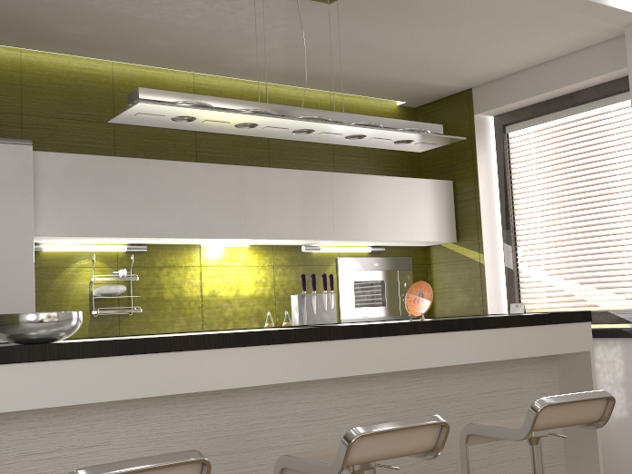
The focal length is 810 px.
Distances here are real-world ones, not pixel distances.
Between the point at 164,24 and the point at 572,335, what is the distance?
253 centimetres

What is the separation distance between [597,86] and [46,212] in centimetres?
328

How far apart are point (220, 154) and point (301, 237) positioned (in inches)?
28.9

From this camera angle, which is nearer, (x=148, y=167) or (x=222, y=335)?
(x=222, y=335)

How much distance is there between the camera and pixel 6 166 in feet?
12.4

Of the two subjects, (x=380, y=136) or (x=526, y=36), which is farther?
(x=526, y=36)

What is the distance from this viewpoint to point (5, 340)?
8.87 feet

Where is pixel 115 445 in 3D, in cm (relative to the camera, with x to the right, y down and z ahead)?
(-69, 72, 278)

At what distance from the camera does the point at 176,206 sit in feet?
14.5

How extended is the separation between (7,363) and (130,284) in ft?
7.12

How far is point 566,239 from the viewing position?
5.13m

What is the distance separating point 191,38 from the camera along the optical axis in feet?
13.9

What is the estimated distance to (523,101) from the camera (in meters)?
5.21

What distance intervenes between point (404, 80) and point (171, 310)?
2.11 metres

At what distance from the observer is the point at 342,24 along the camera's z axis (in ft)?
13.7

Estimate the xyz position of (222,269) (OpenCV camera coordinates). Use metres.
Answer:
(-0.57, 0.20, 4.91)

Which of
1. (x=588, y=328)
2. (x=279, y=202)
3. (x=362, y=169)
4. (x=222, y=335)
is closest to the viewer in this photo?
(x=222, y=335)

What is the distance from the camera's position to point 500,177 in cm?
553

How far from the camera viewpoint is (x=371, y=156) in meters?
5.70

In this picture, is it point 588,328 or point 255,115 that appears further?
point 588,328

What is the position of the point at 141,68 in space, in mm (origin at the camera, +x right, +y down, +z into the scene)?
(-1036, -998, 4744)

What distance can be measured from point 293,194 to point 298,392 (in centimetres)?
186

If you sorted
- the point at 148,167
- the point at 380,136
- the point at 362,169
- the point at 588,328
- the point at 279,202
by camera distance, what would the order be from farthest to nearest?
the point at 362,169 → the point at 279,202 → the point at 148,167 → the point at 588,328 → the point at 380,136
